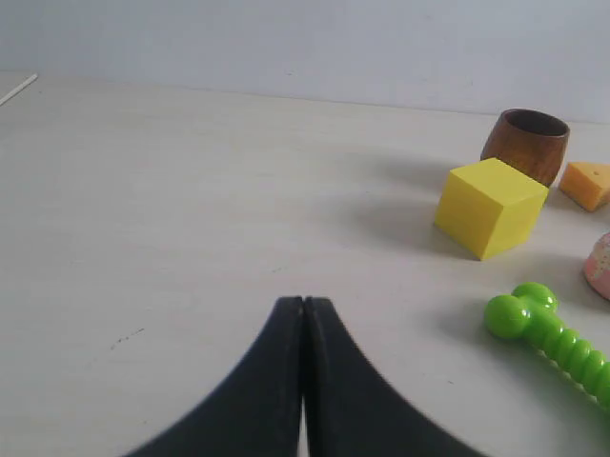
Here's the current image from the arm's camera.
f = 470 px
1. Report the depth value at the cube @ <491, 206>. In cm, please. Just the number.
37.8
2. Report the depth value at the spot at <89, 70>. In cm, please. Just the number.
64.8
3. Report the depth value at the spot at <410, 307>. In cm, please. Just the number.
35.3
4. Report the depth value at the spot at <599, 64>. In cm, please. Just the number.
62.2
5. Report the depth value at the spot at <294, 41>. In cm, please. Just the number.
61.4
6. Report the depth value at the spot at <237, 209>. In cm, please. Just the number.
43.7
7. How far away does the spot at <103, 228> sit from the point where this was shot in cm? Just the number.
40.1
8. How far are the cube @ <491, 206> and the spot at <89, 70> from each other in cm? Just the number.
55.1
